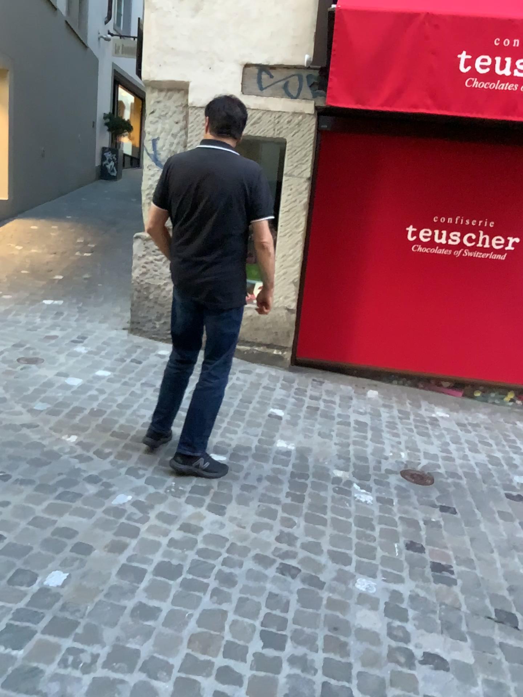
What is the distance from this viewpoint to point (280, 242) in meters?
4.58

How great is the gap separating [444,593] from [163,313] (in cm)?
317

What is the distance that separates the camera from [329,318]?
188 inches

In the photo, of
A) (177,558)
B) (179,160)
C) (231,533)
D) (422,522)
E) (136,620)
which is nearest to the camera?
(136,620)

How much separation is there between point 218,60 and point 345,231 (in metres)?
1.58

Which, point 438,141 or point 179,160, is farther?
point 438,141

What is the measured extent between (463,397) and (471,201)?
1522 mm

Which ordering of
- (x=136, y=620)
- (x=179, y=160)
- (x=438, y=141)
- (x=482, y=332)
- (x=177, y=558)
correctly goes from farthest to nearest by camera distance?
(x=482, y=332)
(x=438, y=141)
(x=179, y=160)
(x=177, y=558)
(x=136, y=620)

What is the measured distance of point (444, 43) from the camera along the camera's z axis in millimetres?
3389

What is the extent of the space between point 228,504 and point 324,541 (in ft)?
1.48

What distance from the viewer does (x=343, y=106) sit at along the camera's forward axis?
3.53 metres

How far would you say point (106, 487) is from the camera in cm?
256

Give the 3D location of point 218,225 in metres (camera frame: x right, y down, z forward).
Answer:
(-0.18, -0.49, 2.50)

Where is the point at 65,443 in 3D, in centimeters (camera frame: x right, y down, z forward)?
(-97, 51, 290)

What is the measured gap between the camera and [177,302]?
2.77 m

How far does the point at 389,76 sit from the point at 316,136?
3.23 feet

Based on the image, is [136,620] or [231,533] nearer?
[136,620]

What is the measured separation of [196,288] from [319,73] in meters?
2.37

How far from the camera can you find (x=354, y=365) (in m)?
4.81

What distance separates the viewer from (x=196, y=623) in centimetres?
181

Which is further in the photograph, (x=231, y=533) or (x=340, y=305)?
(x=340, y=305)

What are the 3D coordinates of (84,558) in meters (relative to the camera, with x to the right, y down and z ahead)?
(-0.61, 0.76, 2.04)

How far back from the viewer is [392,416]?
13.3 ft
